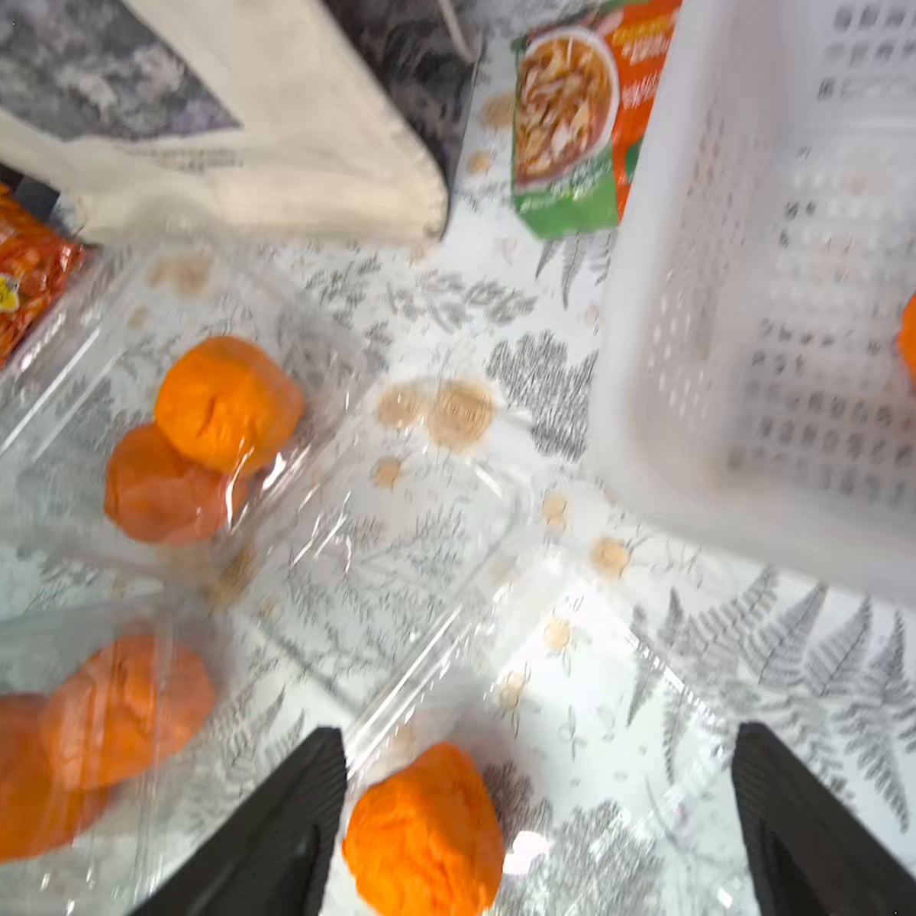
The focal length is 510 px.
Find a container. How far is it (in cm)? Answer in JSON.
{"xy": [14, 472], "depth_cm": 39.6}
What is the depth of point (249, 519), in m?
0.33
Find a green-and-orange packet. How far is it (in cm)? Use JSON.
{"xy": [589, 65], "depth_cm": 31.2}
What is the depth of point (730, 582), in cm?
24.1
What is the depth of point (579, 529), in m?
0.27
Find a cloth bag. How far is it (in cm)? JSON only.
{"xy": [217, 103], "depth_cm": 29.1}
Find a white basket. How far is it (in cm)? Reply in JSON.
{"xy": [859, 131], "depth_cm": 26.6}
